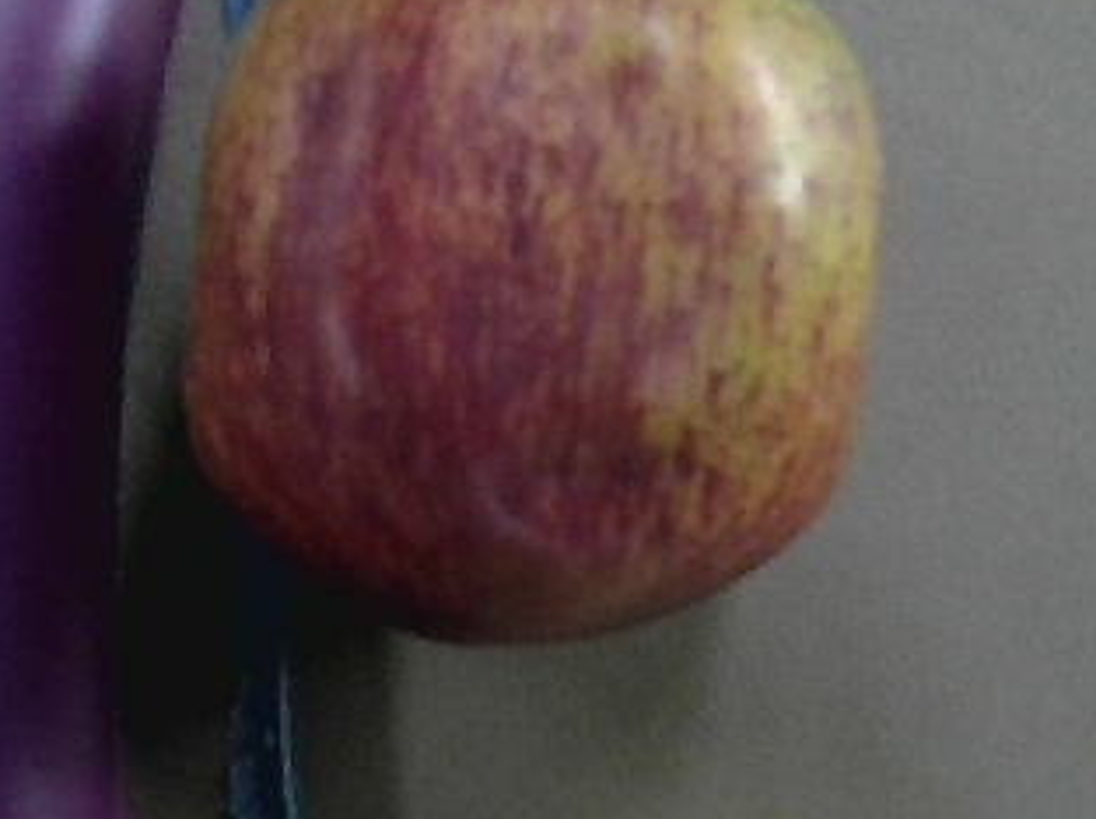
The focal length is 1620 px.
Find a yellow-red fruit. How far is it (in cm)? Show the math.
Location: (544, 222)
Edges: (201, 242), (871, 305)
Apparent span = sqrt((871 - 201)**2 + (305 - 242)**2) = 673 px
Physical span ~ 6.2 cm
Depth = focal length * physical span / apparent span = 1620 * 6.2 / 673 = 14.9 cm
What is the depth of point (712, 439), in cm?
13.9
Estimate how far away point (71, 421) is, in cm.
17.7
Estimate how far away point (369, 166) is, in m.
0.140
